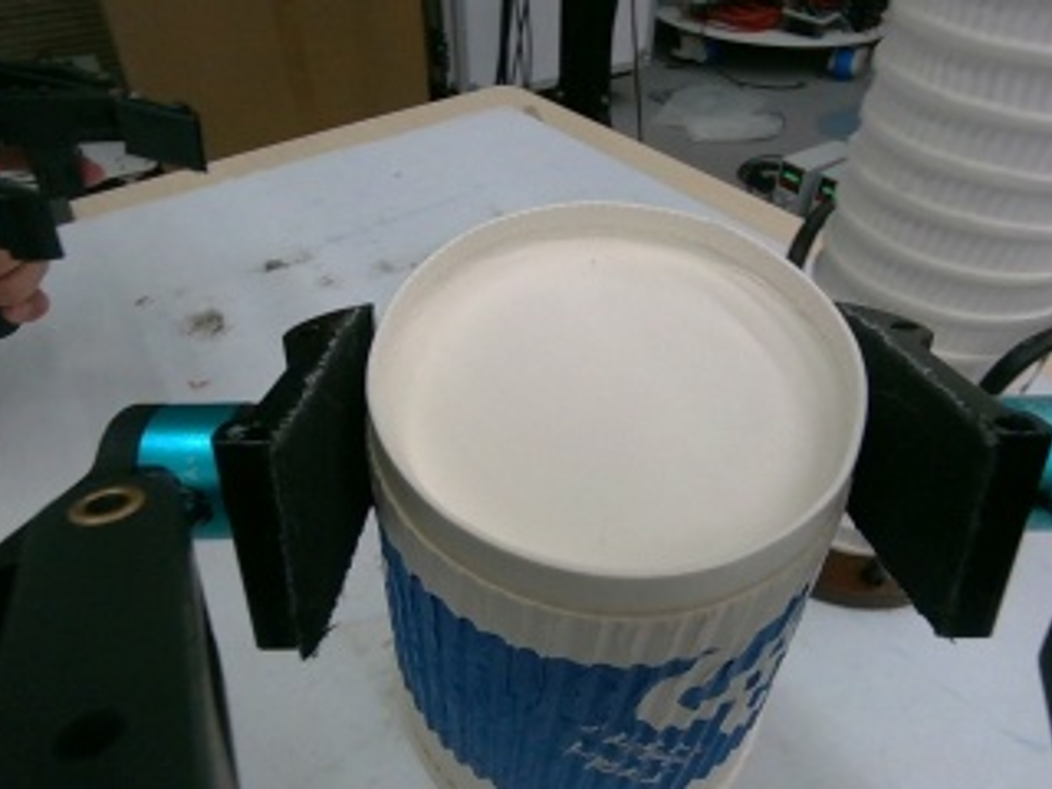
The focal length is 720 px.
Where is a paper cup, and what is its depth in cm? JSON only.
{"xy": [619, 494], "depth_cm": 7.6}
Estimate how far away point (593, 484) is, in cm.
7.7
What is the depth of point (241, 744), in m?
0.238
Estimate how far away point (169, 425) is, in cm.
7.8
